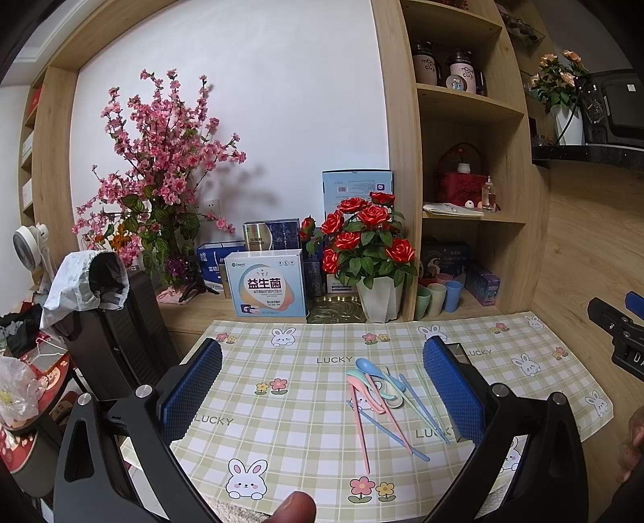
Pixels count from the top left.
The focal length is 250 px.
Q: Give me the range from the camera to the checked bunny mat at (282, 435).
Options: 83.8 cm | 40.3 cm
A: 40.3 cm
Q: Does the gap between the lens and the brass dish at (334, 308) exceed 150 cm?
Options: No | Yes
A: No
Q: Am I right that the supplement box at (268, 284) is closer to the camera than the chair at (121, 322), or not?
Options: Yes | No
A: No
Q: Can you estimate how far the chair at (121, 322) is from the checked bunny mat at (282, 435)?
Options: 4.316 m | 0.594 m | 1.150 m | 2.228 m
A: 0.594 m
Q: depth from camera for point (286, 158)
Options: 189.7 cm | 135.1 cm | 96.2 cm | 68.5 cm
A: 96.2 cm
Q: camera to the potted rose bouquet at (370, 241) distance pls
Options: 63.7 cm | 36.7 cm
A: 63.7 cm
